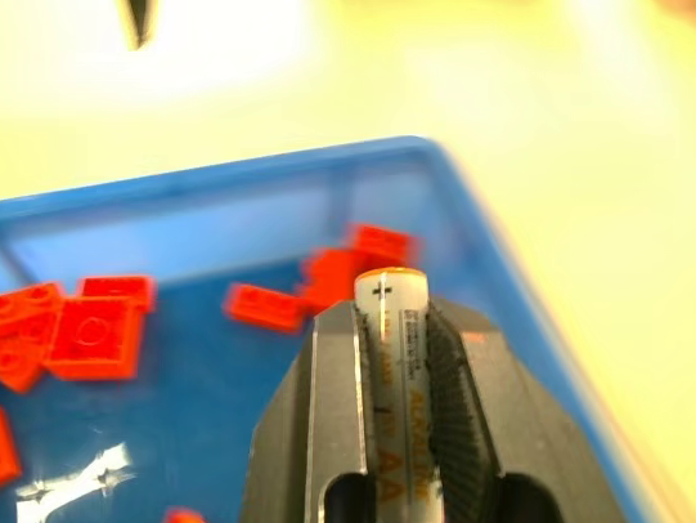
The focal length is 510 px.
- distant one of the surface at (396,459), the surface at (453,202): surface at (453,202)
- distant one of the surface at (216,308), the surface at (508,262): surface at (216,308)
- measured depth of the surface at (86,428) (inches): 7.8
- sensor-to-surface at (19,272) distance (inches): 8.1
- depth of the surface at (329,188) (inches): 9.1
